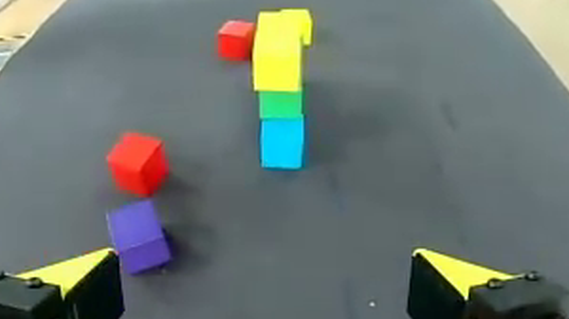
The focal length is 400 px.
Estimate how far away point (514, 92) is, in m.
0.372
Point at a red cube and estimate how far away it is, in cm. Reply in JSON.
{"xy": [139, 156], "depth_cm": 26.1}
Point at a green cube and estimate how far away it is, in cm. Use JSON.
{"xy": [277, 105], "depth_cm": 27.9}
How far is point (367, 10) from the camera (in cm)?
50.4
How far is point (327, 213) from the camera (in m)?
0.263
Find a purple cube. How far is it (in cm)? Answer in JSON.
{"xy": [135, 225], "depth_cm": 21.7}
